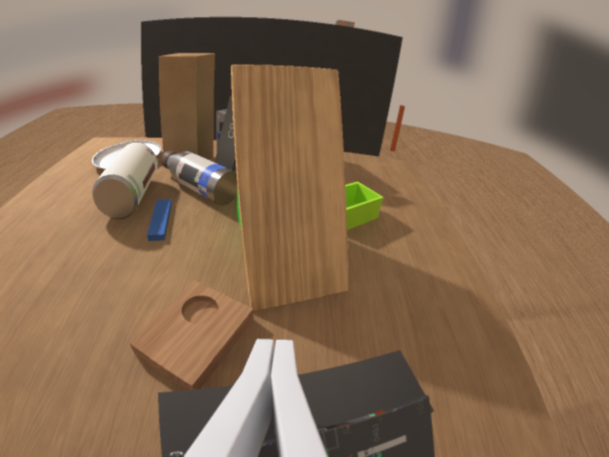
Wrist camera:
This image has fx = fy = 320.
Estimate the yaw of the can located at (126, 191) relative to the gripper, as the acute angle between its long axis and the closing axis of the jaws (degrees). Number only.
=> 80
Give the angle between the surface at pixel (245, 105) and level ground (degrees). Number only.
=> 64
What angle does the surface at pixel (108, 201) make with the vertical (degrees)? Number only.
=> 0
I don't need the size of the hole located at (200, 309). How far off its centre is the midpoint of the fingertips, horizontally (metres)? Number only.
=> 0.13
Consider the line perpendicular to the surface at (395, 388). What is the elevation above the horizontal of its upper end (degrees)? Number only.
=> 90
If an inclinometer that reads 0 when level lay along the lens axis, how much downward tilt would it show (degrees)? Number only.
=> 34
